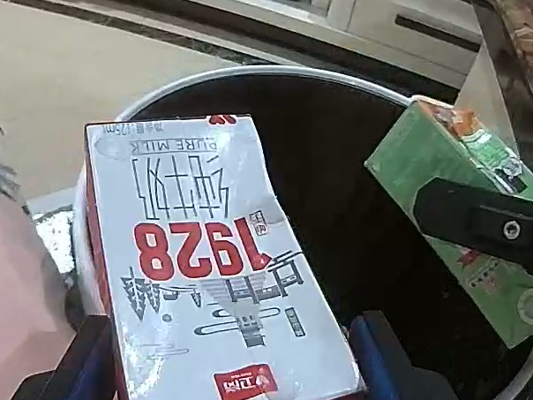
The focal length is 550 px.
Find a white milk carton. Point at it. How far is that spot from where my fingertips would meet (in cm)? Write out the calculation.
Where the fingertips would meet: pixel (228, 330), depth ~ 13.1 cm
White milk carton: pixel (234, 353), depth ~ 10.3 cm
Forward = object depth - fingertip depth = 10.3 - 13.1 = -2.8 cm
Right of the fingertips ~ 0.1 cm
Down from the fingertips ~ -0.2 cm
Total distance = sqrt(forward**2 + right**2 + down**2) = sqrt((-2.8)**2 + 0.1**2 + (-0.2)**2) = 2.8 cm
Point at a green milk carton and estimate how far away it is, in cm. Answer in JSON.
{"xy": [434, 142], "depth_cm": 17.0}
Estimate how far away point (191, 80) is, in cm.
26.3
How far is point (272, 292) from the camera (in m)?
0.114
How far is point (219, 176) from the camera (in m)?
0.133
